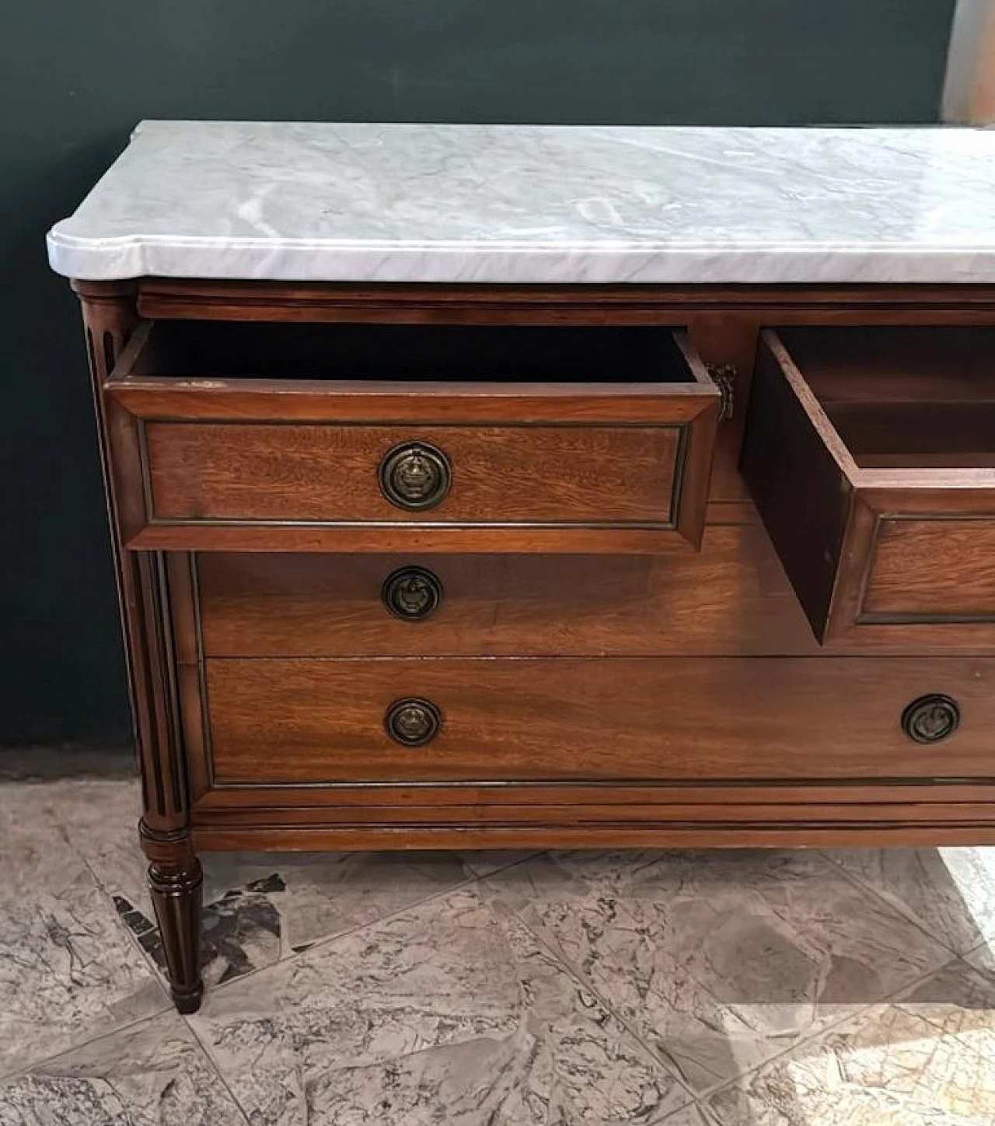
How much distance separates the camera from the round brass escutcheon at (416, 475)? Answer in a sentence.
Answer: The camera sees the round brass escutcheon at (416, 475) at a depth of 5.7 ft.
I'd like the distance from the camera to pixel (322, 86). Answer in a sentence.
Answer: From the viewpoint of this photo, pixel (322, 86) is 7.1 ft away.
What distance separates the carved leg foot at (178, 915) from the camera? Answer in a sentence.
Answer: From the viewpoint of this photo, the carved leg foot at (178, 915) is 6.8 ft away.
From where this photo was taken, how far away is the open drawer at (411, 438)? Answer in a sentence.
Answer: The open drawer at (411, 438) appears at a camera distance of 5.7 ft.
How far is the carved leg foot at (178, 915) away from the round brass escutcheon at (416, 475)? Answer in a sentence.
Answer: The round brass escutcheon at (416, 475) lies at a distance from the carved leg foot at (178, 915) of about 2.1 ft.
